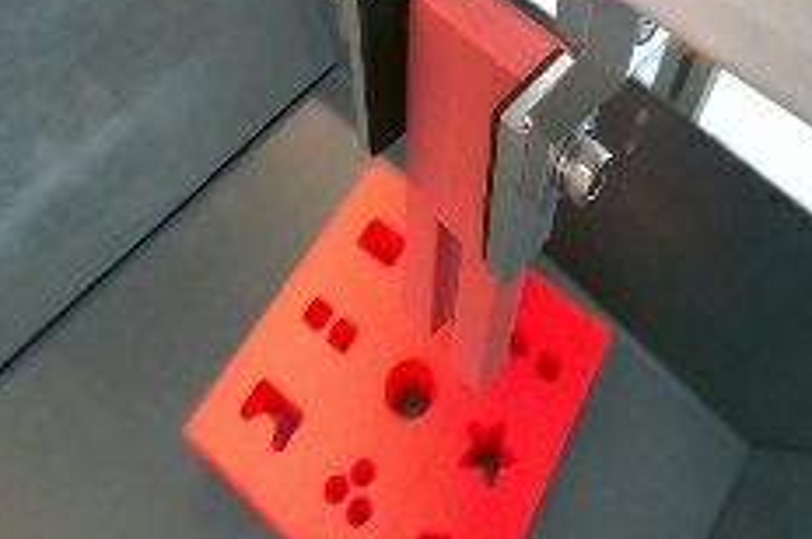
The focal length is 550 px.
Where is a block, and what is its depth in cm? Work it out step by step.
Location: (351, 428)
Edges: (259, 319), (530, 518)
Size in pixels = √((530 − 259)² + (518 − 319)²) = 336 px
Physical size ≈ 23.0 cm
Depth = focal length × physical size / size in pixels = 550 × 23.0 / 336 = 37.6 cm
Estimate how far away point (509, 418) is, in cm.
39.6
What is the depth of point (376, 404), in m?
0.40
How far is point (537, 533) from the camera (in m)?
0.41
